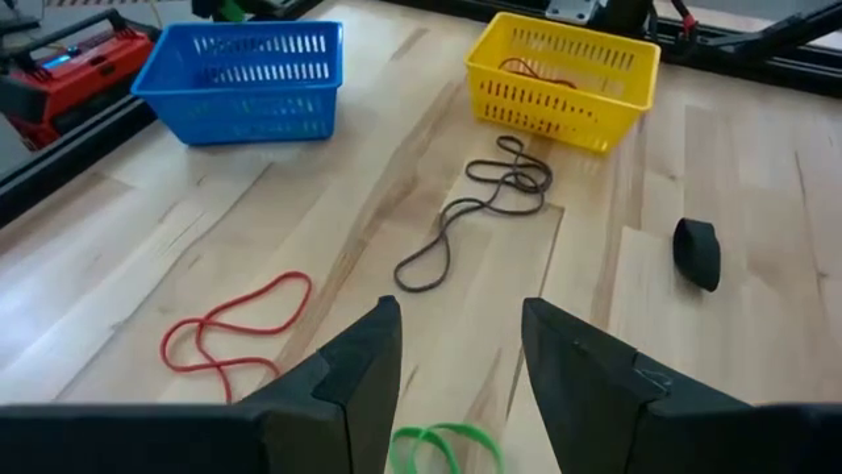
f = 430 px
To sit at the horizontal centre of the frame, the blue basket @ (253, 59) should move right.
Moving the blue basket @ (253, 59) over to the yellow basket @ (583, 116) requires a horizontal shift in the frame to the right.
